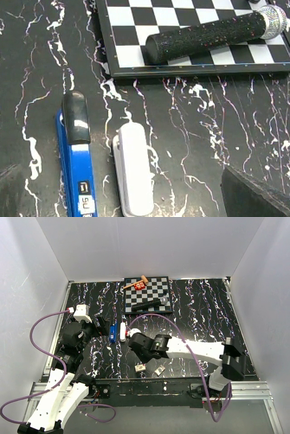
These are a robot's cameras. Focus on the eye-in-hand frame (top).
### Of the two, the spot at (198, 145) and the stapler near (79, 174), which is closest to the camera?
a. the spot at (198, 145)
b. the stapler near (79, 174)
b.

### Need depth of the spot at (21, 117) from the camera.
a. 9 centimeters
b. 19 centimeters
c. 41 centimeters
c.

### Length of the straight line joining the spot at (1, 20) and the stapler near (79, 174)?
a. 13 centimeters
b. 26 centimeters
c. 6 centimeters
b.

### Are the camera and the spot at (1, 20) separated by more than 100 centimeters?
a. No
b. Yes
a.

### quick q: the spot at (138, 193) farther from cam than the spot at (225, 104)?
a. No
b. Yes
a.

### What's the camera depth reading for the spot at (22, 110)?
a. 42 centimeters
b. 64 centimeters
c. 97 centimeters
d. 149 centimeters
a.

### Find the real distance, not the image one, between the spot at (198, 145) and the spot at (138, 130).
a. 7 centimeters
b. 11 centimeters
c. 4 centimeters
b.

### How far is the spot at (225, 104) located from the spot at (21, 117)?
a. 15 centimeters
b. 56 centimeters
c. 29 centimeters
d. 7 centimeters
c.

